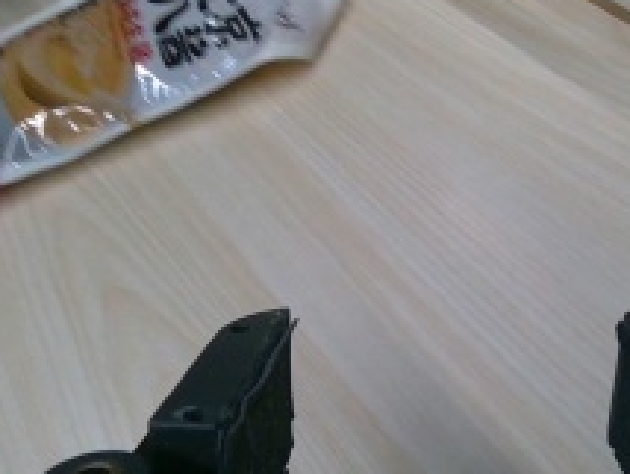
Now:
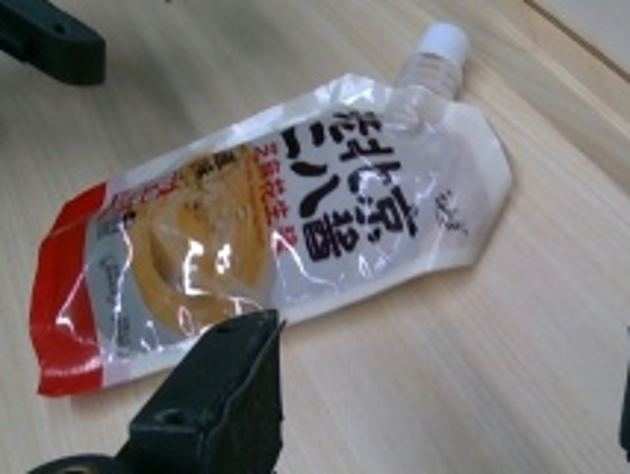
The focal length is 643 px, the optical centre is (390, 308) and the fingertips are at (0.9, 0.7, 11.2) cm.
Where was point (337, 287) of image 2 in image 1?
[189, 86]
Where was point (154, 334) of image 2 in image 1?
[24, 143]
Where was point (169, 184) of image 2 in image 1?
[34, 28]
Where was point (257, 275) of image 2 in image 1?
[117, 84]
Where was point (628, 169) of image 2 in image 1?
out of view
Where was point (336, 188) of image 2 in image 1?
[186, 9]
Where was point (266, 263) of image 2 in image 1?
[125, 73]
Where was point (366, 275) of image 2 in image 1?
[216, 74]
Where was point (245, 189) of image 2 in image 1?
[105, 20]
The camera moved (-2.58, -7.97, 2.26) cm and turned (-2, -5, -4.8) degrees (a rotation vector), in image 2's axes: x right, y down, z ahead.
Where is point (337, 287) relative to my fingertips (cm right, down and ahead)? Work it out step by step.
Same point in image 1: (189, 86)
Lens distortion: small
Without the rotation = (189, 86) rotated by (2, 5, 4.8) degrees = (267, 52)
Shift in y = 52 - 287 = -235 px
Pixels from centre = 52 - 308 = -256 px
Depth = (focal length * move down - pixels from centre * move ahead) / shift = (643 * (-7.97) - (-256) * 2.26) / (-235) = (-5124.71 - (-578.56)) / (-235) = -4546.15 / (-235) = 19.3 cm
Right of the camera = (x - centre x) * depth / focal length = (337 - 390) * 19.3 / 643 = -1.6 cm
Down from the camera = (y - centre y) * depth / focal length = (287 - 308) * 19.3 / 643 = -0.6 cm
Offset = (right, down, depth) - fingertips = (-1.6, -0.6, 19.3) - (0.9, 0.7, 11.2) = (-2.5, -1.3, 8.1) cm
Would closing now pinch that exact spot? no
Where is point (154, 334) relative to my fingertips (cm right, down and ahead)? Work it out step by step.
Same point in image 1: (24, 143)
Lens distortion: small
Without the rotation = (24, 143) rotated by (2, 5, 4.8) degrees = (107, 100)
Shift in y = 100 - 334 = -234 px
Pixels from centre = 100 - 308 = -208 px
Depth = (focal length * move down - pixels from centre * move ahead) / shift = (643 * (-7.97) - (-208) * 2.26) / (-234) = (-5124.71 - (-470.08)) / (-234) = -4654.63 / (-234) = 19.9 cm
Right of the camera = (x - centre x) * depth / focal length = (154 - 390) * 19.9 / 643 = -7.3 cm
Down from the camera = (y - centre y) * depth / focal length = (334 - 308) * 19.9 / 643 = 0.8 cm
Offset = (right, down, depth) - fingertips = (-7.3, 0.8, 19.9) - (0.9, 0.7, 11.2) = (-8.2, 0.1, 8.7) cm
Would closing now pinch that exact spot? no
